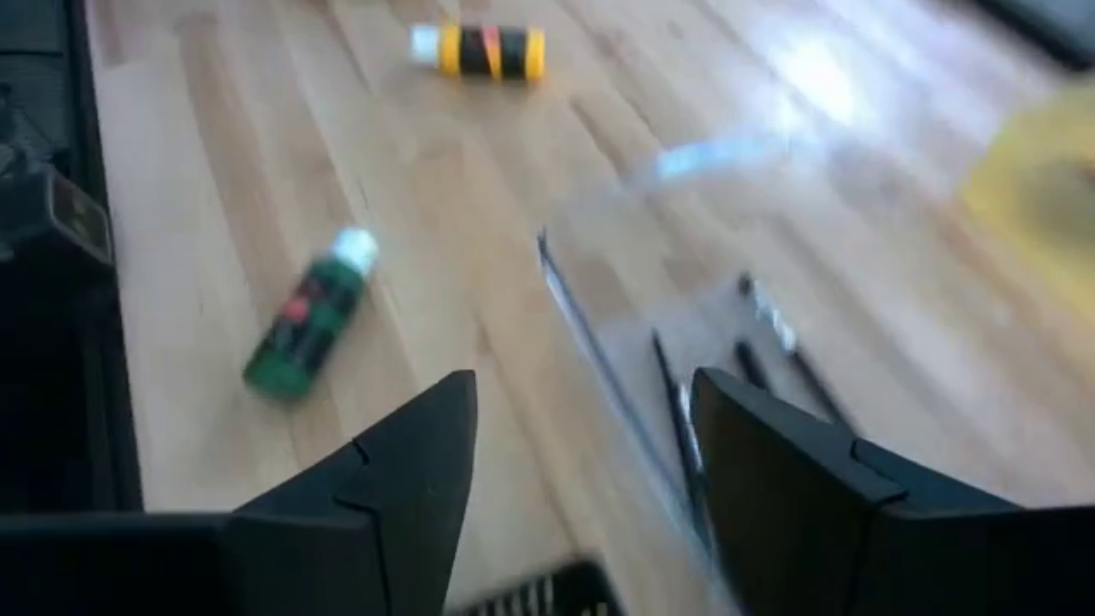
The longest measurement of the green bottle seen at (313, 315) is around 4 inches.
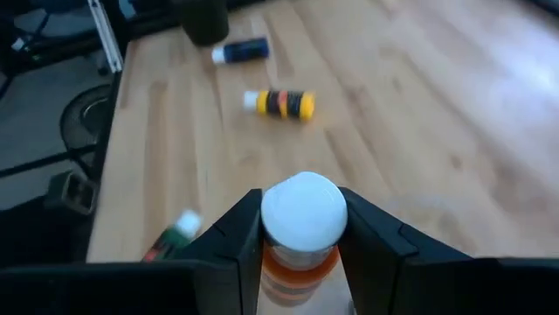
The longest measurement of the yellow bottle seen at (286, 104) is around 4 inches.
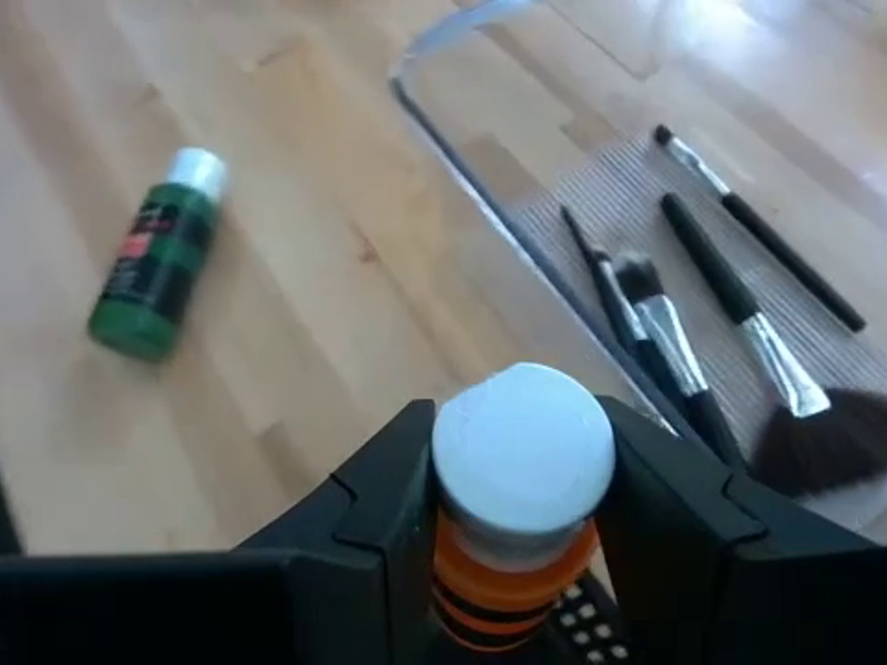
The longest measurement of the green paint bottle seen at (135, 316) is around 4 inches.
